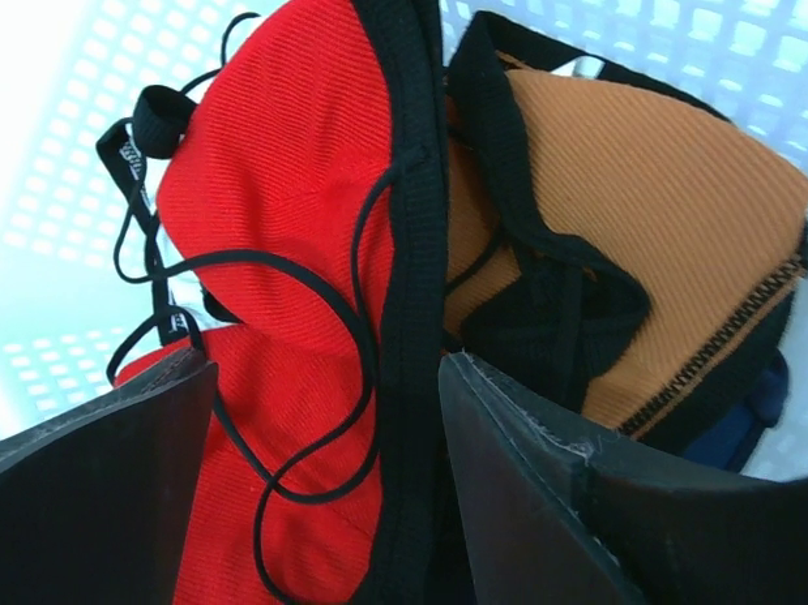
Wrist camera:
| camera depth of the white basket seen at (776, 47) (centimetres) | 14 |
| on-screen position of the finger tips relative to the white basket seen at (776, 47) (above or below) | below |
